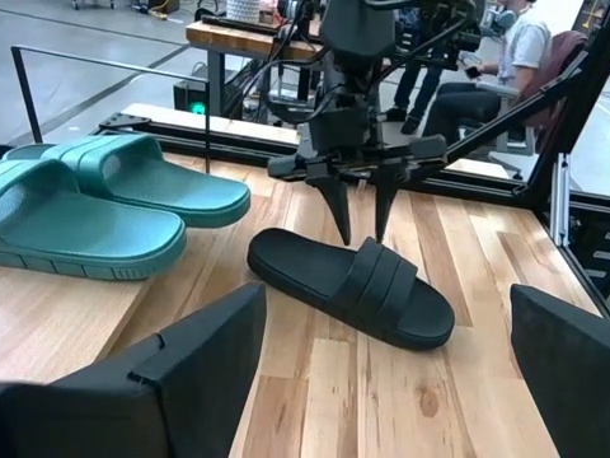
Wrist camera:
For someone standing behind the camera and looking the same way, is the teal slide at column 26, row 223 to their left or right?
left

If the camera pans right, does the teal slide leave the frame later or earlier than whatever is at the centre right now?
earlier

